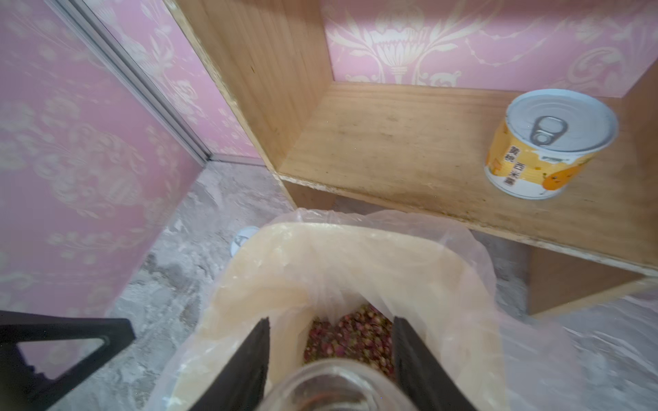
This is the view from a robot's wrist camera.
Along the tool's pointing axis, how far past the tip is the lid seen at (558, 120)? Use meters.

0.142

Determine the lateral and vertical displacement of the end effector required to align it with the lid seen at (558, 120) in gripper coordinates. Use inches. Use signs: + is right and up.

(7.6, 2.3)

